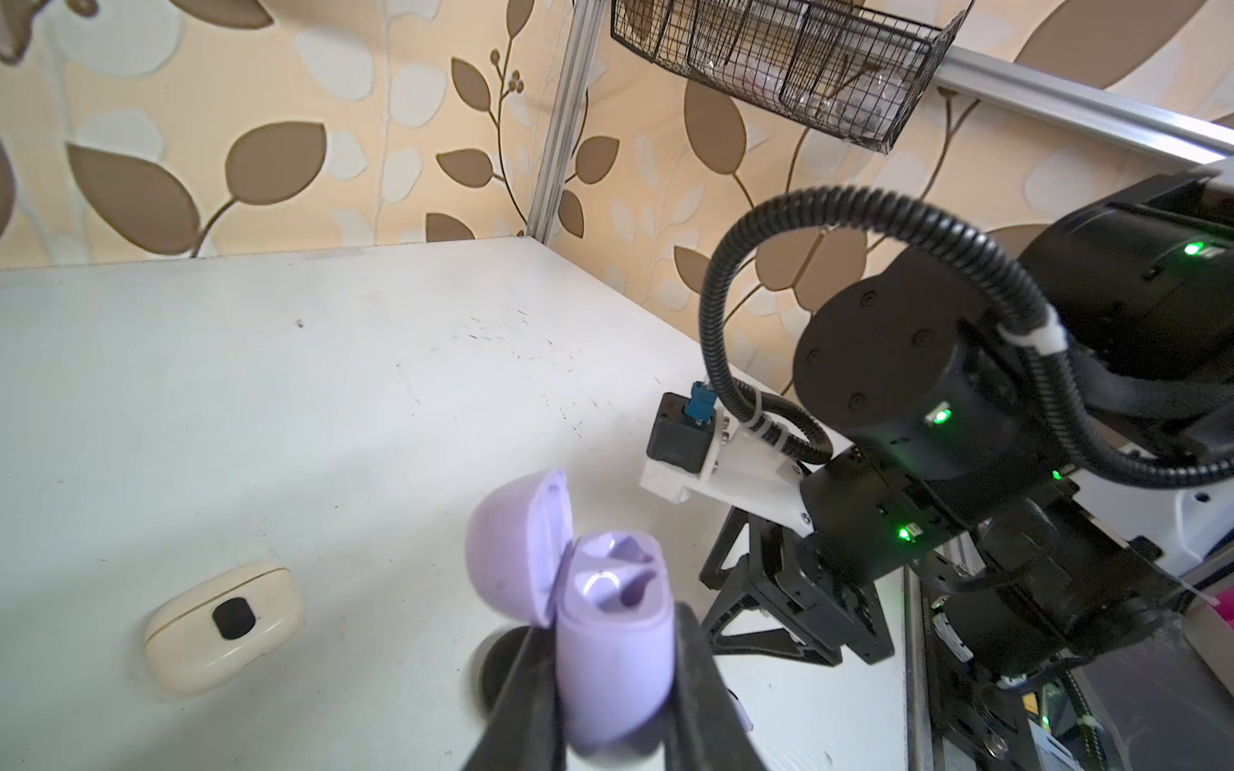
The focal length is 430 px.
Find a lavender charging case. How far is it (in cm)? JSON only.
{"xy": [589, 590], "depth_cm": 7.6}
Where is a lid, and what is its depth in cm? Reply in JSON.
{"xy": [520, 528], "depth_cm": 7.7}
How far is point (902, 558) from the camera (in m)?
0.201
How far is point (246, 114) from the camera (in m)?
0.428
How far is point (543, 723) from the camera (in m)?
0.065
